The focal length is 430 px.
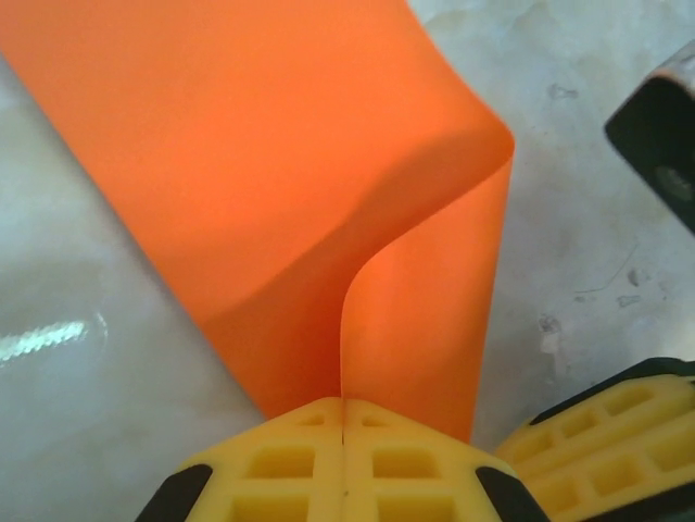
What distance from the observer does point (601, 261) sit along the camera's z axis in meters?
0.15

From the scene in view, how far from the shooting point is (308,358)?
103 millimetres

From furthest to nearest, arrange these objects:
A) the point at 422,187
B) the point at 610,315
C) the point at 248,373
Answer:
the point at 610,315, the point at 422,187, the point at 248,373

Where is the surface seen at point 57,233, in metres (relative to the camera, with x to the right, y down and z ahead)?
(-0.058, -0.006, 0.087)

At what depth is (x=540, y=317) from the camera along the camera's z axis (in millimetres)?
135

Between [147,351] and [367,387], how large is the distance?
0.165 feet

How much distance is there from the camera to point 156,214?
9.2 cm

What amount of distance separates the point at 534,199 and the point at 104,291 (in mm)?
125

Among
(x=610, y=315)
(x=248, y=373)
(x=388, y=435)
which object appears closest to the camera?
(x=388, y=435)

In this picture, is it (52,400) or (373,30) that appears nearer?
(52,400)

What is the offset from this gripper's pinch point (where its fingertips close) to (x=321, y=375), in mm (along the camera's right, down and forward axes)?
(-5, -7, 10)

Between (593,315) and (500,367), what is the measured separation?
0.04 m

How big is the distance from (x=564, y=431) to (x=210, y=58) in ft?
0.39

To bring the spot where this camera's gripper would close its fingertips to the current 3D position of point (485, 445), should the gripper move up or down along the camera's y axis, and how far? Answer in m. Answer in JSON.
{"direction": "down", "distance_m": 0.019}

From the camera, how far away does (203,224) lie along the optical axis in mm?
95

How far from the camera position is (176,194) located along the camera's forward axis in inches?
3.69

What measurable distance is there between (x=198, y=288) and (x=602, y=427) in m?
0.09

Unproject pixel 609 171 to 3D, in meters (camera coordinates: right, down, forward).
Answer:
(0.096, -0.033, 0.152)

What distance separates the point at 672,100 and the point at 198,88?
0.310 feet

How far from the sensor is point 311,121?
0.351ft

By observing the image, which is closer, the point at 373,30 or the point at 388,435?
the point at 388,435

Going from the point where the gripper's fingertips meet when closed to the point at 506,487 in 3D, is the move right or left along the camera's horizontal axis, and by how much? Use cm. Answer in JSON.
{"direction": "right", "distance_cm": 2.2}

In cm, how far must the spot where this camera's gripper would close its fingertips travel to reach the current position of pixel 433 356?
3.1

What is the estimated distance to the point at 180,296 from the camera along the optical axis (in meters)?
0.09

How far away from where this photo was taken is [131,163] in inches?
3.59

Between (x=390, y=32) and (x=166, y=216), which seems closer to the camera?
(x=166, y=216)

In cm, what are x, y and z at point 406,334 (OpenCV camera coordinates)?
(1.7, 1.7, 10.7)
